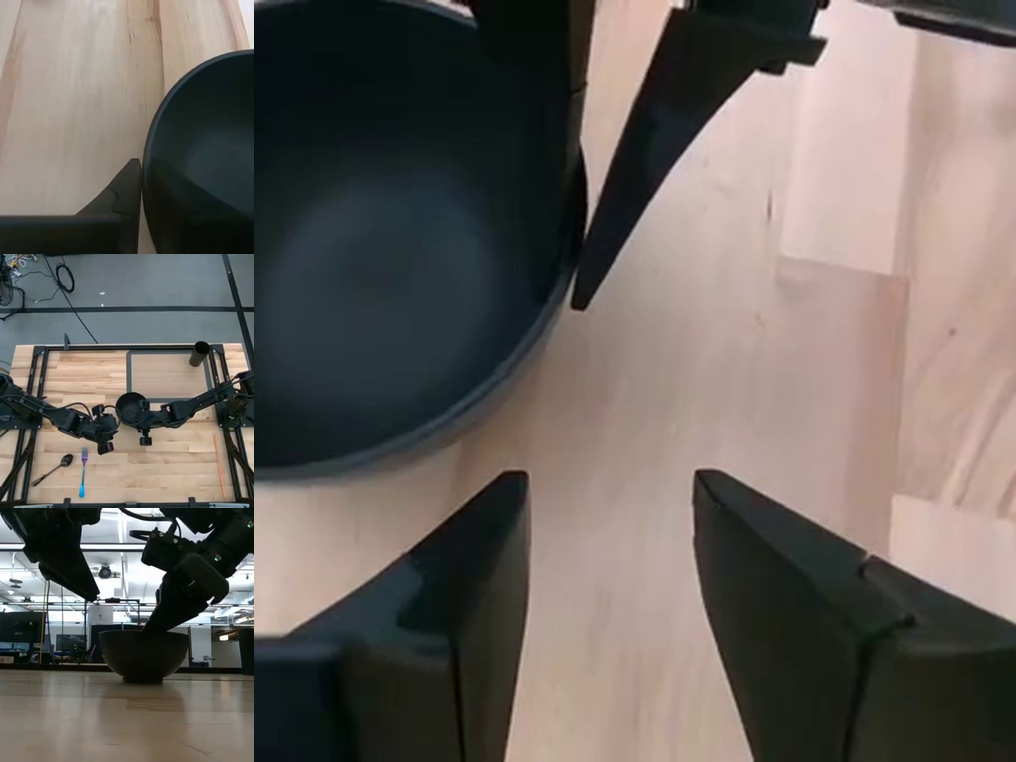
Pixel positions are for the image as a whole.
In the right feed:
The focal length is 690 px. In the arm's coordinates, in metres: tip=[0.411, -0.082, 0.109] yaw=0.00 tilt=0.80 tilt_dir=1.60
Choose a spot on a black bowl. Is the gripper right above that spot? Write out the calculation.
Black bowl: pixel (295, 233)
Going straight down, the gripper lands at: (602, 606)
Gap right in the image ≈ -0.098 m
Gap up in the image ≈ 0.113 m
Image right, in the arm's axes = (cos(yaw), sin(yaw)) = (cos(0.00), sin(0.00)) = (1.000, 0.000)
Image up, in the arm's axes = (-sin(yaw), cos(yaw)) = (0.000, 1.000)
Move = gap right · image right + gap up · image up = -0.098 · (1.000, 0.000) + 0.113 · (0.000, 1.000) = (-0.098, 0.113) m
Target = tip + move = (0.411, -0.082) + (-0.098, 0.113) = (0.313, 0.031) m
Distance to move = √((-0.098)² + 0.113²) = 0.150 m
Lined up (within 0.02 m)? 0.150 ≥ 0.02, so no
